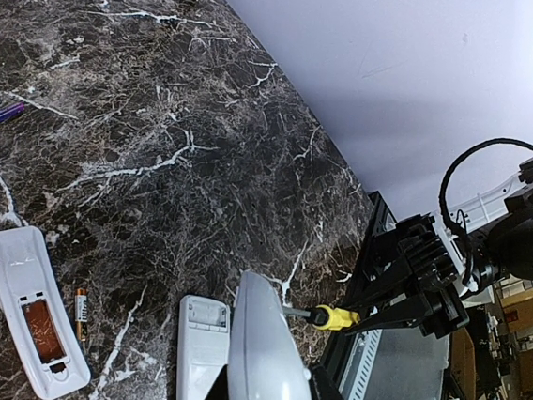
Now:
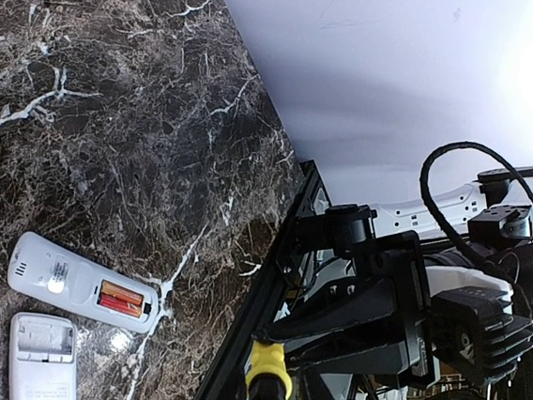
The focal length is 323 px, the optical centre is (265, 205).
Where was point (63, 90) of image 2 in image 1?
[193, 145]
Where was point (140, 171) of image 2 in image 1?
[255, 201]
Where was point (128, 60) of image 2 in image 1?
[230, 123]
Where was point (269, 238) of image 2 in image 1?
[355, 254]
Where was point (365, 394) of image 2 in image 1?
[457, 399]
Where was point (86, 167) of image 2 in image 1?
[220, 198]
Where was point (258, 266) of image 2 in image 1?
[349, 275]
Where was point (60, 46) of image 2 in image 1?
[184, 115]
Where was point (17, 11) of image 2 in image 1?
[148, 91]
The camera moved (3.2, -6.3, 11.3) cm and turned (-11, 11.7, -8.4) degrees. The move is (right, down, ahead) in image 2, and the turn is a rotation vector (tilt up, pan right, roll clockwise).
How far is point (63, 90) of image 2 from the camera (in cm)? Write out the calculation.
Same point in image 1: (193, 145)
Lens distortion: too large to triangulate
Depth ≈ 23.9 cm
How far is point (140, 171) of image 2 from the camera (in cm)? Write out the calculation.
Same point in image 1: (255, 201)
Lens distortion: too large to triangulate
Depth ≈ 31.2 cm
